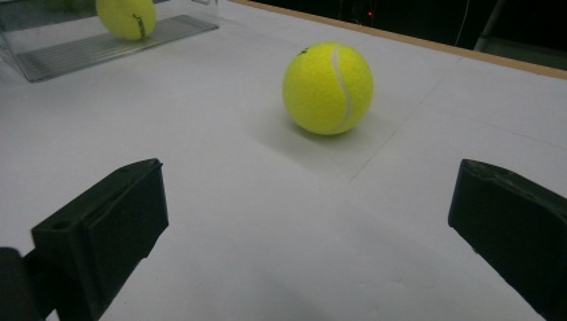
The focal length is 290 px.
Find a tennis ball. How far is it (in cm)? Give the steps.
Pixel: (328, 88)
Edges: (327, 43), (327, 134)
Span in the image = 134 − 43 = 91 px
Real span ≈ 6.1 cm
Distance from the camera = focal length × real span ÷ span in the image = 290 × 6.1 ÷ 91 = 19.4 cm
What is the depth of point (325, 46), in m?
0.194
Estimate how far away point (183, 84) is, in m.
0.289
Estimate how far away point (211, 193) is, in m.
0.179
